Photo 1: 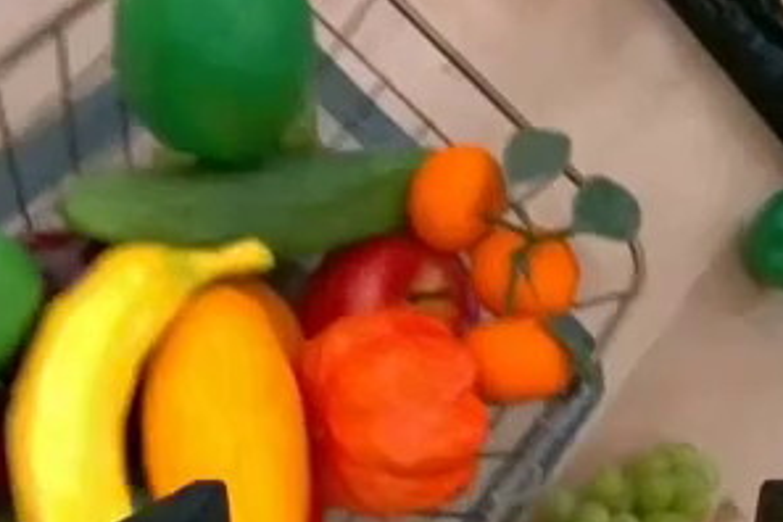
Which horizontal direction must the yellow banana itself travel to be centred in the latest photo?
right

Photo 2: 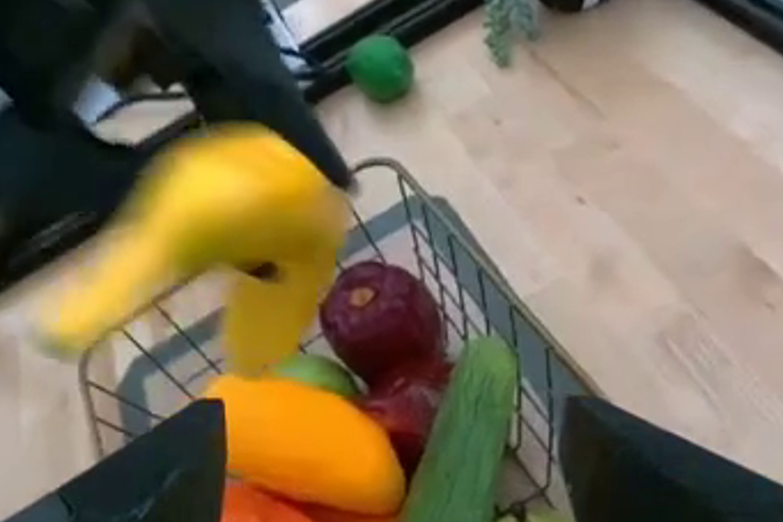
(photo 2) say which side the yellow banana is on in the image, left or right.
left

